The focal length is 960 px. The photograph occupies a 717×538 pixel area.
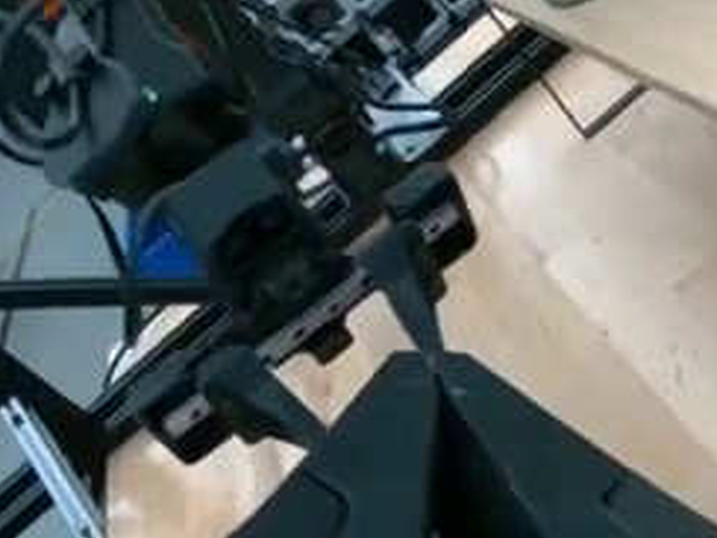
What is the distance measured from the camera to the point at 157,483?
2.613 feet

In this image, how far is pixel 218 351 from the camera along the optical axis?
43.9 centimetres

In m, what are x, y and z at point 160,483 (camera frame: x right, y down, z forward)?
(-0.166, 0.178, 0.796)

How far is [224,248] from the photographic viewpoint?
0.42 m

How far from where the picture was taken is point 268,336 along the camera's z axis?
0.44m

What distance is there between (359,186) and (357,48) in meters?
1.69

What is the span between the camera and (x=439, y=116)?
0.85 meters

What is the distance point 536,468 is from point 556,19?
501 millimetres

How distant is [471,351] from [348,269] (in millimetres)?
219

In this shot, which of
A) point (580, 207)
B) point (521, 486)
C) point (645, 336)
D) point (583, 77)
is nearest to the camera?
point (521, 486)

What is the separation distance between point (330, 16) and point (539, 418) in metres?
2.43

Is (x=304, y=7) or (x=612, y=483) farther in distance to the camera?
(x=304, y=7)

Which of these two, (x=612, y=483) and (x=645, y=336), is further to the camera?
(x=645, y=336)

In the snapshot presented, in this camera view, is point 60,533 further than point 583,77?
Yes

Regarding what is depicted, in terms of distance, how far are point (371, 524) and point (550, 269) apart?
590 mm

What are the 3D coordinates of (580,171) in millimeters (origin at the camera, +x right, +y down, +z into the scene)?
(160, -71, 692)

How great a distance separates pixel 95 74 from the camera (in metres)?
0.46

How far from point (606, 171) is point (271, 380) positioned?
347 millimetres

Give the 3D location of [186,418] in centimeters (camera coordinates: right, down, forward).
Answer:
(-8.0, 6.9, 44.4)

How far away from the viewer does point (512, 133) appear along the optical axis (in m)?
0.79

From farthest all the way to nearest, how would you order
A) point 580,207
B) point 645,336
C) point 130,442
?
point 130,442
point 580,207
point 645,336

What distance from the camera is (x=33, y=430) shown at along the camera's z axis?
0.83 meters

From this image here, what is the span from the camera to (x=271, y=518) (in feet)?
0.22
